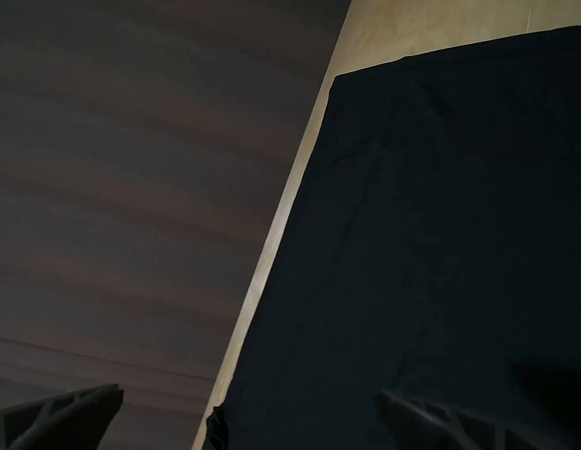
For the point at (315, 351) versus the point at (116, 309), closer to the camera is the point at (315, 351).
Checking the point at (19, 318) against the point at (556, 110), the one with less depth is the point at (556, 110).
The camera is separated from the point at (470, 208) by 21.9 cm.
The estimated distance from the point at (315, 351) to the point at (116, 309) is 88.4 cm.
